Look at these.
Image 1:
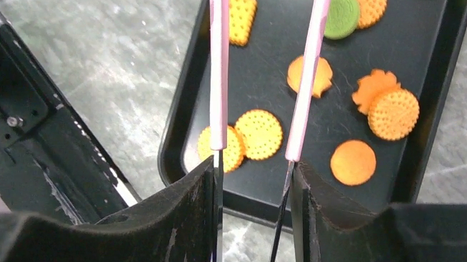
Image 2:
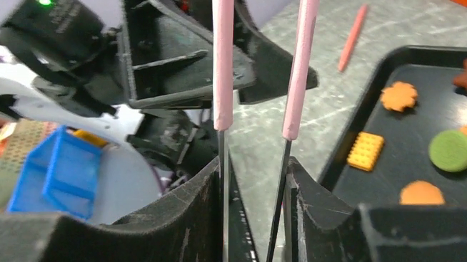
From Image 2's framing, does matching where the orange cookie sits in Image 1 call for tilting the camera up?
yes
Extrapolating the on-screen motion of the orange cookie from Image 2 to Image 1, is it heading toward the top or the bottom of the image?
the bottom
